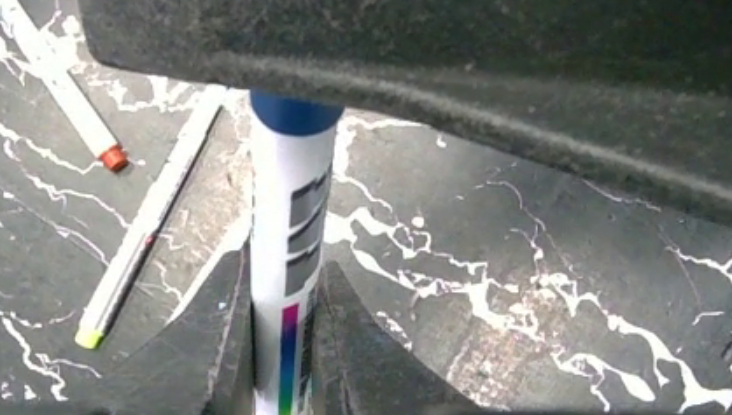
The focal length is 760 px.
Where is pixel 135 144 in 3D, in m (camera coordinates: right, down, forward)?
(-0.099, -0.027, 0.316)

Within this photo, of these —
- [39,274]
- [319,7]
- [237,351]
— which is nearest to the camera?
[319,7]

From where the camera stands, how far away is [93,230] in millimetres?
312

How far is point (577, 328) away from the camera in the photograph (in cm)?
32.1

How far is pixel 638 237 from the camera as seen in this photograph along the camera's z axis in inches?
12.87

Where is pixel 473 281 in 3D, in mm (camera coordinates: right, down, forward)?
(43, 30, 320)

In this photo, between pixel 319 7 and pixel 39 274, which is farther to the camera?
pixel 39 274

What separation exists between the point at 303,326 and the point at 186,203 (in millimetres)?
208

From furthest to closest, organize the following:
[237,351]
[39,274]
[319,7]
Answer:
[39,274] > [237,351] > [319,7]

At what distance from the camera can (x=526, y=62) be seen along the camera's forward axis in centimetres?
6.2

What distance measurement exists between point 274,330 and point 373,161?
0.209 metres

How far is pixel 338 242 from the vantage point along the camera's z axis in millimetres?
317

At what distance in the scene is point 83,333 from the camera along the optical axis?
299 mm

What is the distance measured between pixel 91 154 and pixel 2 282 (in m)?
0.065

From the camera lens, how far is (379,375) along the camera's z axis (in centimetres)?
8.6

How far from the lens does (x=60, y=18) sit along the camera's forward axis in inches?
12.57

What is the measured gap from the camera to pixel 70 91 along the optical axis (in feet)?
1.015

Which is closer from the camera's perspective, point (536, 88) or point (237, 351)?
point (536, 88)

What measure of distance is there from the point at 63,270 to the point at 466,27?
0.938ft

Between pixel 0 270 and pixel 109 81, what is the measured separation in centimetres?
9.3

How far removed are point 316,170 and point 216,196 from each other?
23.5 cm

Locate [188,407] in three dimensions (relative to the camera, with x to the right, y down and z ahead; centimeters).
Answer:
(-1.7, 1.9, 7.3)

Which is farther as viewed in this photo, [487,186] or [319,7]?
[487,186]
